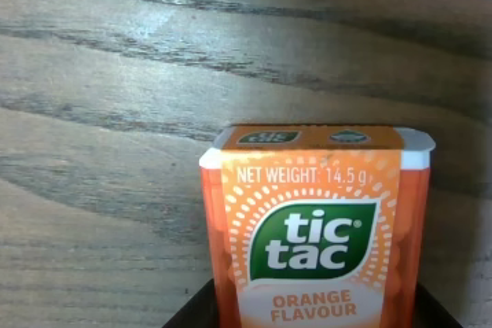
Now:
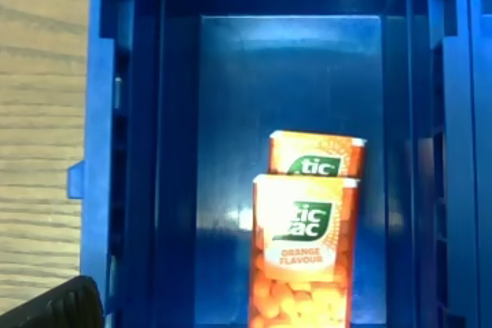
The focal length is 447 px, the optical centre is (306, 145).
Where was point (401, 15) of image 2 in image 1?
out of view
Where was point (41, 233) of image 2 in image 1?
out of view
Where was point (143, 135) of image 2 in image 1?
out of view
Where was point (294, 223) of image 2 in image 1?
moved
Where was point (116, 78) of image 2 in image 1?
out of view
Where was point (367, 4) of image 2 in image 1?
out of view
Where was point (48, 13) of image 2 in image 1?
out of view
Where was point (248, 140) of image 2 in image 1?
out of view
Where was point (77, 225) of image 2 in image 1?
out of view
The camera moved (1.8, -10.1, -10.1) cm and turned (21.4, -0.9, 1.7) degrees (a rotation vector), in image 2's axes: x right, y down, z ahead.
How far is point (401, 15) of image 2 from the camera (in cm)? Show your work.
Same point in image 1: out of view, so can't triangulate
Depth ≈ 15.7 cm
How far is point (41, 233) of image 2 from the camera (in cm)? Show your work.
Same point in image 1: out of view, so can't triangulate
Depth ≈ 19.3 cm
